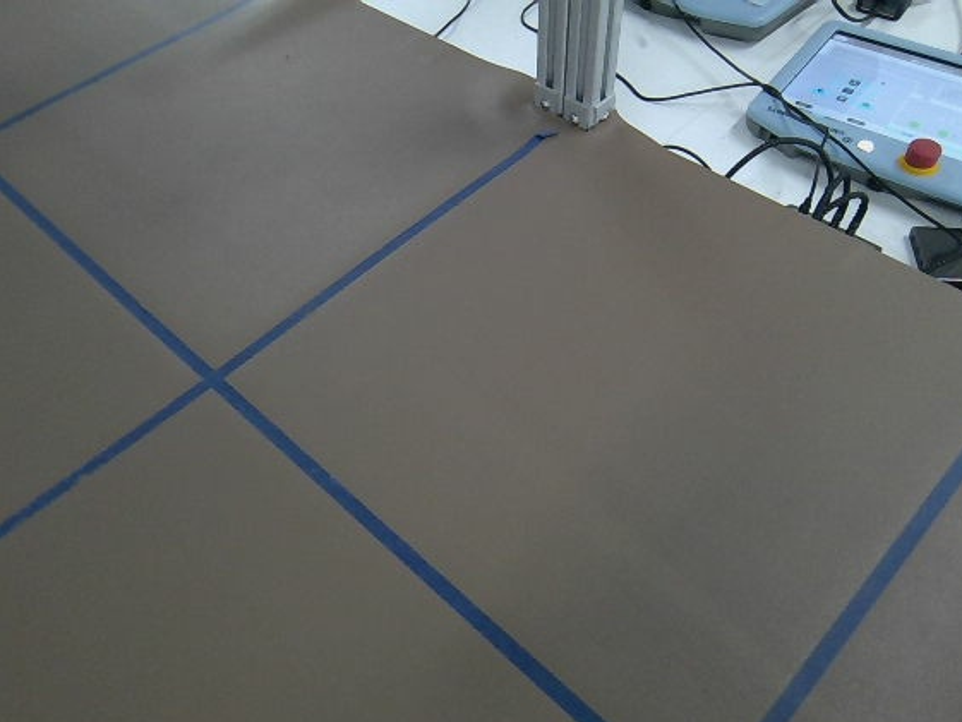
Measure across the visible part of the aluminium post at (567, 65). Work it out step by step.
Physical size: about 6.9 cm
Opposite edges: (535, 65), (616, 65)
Size in the image = 616 - 535 = 81 px
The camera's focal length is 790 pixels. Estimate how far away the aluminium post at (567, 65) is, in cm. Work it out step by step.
Depth = focal length * physical size / size in the image = 790 * 6.9 / 81 = 67.3 cm
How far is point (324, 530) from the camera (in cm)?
46.9
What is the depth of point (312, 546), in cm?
46.3
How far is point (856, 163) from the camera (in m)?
0.752
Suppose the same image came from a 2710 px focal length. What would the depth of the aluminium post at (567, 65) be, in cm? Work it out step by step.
Depth = focal length * physical size / size in the image = 2710 * 6.9 / 81 = 230.9 cm
